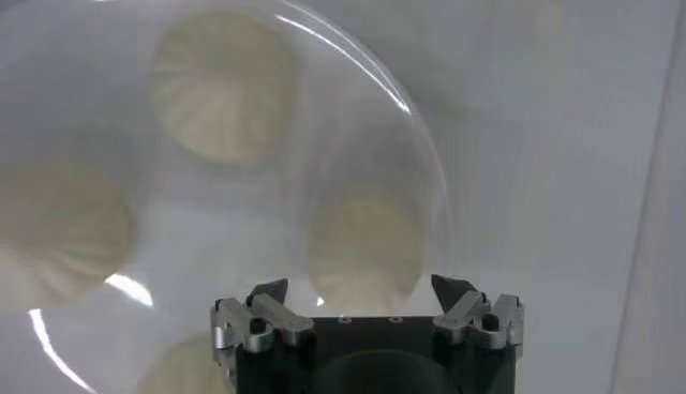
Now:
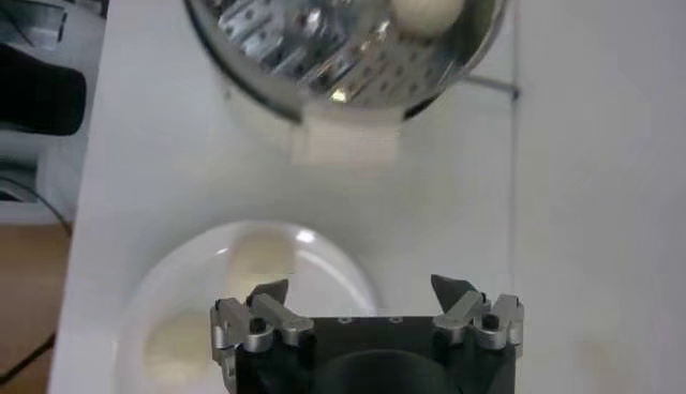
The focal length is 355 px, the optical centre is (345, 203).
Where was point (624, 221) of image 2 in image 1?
out of view
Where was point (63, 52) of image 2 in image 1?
out of view
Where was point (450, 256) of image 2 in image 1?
[576, 132]
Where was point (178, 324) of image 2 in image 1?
[67, 184]
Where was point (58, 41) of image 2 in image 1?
out of view
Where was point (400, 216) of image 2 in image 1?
[509, 45]
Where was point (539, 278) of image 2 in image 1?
out of view
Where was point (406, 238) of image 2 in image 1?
[514, 86]
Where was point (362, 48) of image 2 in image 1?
out of view
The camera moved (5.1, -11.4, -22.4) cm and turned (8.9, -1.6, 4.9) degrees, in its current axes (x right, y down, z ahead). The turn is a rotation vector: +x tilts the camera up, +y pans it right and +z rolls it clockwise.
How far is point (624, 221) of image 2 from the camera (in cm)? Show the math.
Match in image 1: out of view, so can't triangulate
Depth: about 61.5 cm
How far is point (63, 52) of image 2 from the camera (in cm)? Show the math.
Match in image 1: out of view, so can't triangulate
Depth: about 87.4 cm
